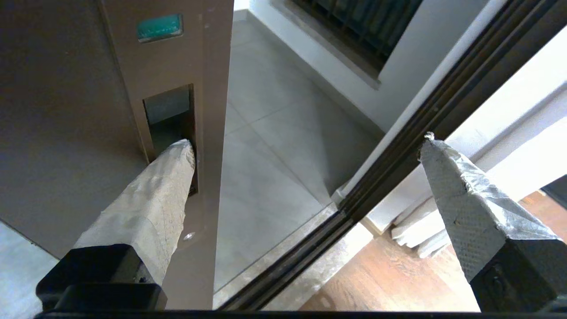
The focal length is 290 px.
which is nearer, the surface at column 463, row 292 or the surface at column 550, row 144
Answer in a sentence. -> Comparing how far the surface at column 463, row 292 and the surface at column 550, row 144 are from the camera, the nearer is the surface at column 550, row 144.
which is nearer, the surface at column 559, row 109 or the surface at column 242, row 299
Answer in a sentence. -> Comparing how far the surface at column 559, row 109 and the surface at column 242, row 299 are from the camera, the nearer is the surface at column 559, row 109.
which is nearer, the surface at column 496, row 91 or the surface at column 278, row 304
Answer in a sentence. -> Comparing how far the surface at column 496, row 91 and the surface at column 278, row 304 are from the camera, the nearer is the surface at column 496, row 91.
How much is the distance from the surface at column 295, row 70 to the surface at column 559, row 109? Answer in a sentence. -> From the surface at column 295, row 70 to the surface at column 559, row 109 it is 141.2 cm.
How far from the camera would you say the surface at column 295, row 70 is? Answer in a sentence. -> From where the picture was taken, the surface at column 295, row 70 is about 183.7 cm away.
